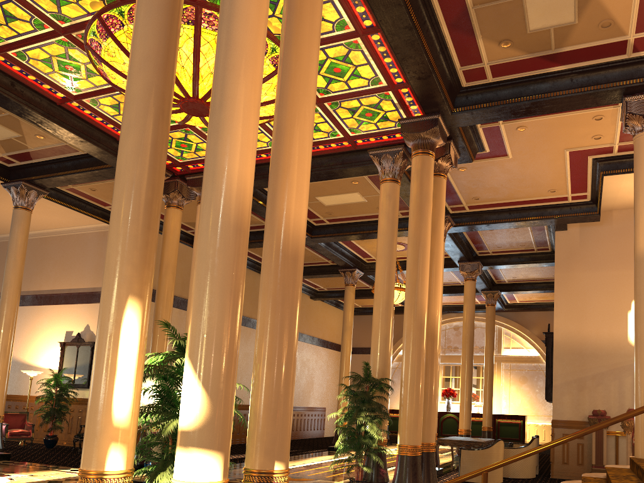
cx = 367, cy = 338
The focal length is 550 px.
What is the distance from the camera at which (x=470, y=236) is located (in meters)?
15.0

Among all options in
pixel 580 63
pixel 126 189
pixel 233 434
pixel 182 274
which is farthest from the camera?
pixel 233 434

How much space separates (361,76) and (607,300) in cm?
802

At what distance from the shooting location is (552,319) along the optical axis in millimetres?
23875

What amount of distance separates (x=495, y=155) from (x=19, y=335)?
47.9 feet

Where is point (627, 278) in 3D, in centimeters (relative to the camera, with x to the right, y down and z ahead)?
(605, -139, 1263)

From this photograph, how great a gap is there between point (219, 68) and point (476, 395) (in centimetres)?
2205

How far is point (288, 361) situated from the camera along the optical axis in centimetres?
439

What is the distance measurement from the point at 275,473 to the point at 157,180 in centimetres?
243

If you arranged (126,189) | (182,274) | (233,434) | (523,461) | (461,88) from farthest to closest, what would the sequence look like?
(233,434) → (182,274) → (523,461) → (461,88) → (126,189)

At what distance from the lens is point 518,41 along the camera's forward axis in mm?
7063

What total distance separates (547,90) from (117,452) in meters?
7.23

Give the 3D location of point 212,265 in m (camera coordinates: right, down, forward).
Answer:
(-1.02, -0.49, 3.65)

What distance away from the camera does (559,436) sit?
41.6ft

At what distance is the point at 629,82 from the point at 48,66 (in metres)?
8.26

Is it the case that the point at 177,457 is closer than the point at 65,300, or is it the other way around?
the point at 177,457

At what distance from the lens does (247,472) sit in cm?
428

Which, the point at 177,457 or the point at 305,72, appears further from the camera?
the point at 305,72

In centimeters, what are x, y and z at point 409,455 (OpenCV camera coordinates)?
(67, 168, 786)

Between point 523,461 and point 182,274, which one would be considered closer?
point 523,461

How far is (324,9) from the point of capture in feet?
21.7

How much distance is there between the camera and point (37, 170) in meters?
11.5

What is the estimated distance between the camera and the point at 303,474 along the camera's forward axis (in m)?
11.3
